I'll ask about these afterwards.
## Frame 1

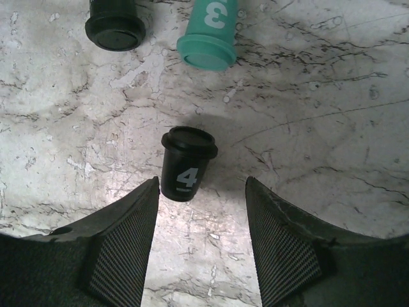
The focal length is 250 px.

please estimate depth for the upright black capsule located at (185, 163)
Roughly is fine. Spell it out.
One hundred fifty millimetres
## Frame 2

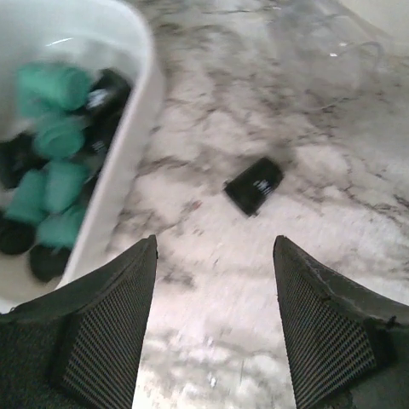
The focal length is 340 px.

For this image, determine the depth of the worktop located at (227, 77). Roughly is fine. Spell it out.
Two hundred eighty-eight millimetres
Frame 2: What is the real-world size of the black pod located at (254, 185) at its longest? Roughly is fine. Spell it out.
Forty-five millimetres
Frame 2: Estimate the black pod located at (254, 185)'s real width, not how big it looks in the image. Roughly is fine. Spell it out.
Twenty-seven millimetres
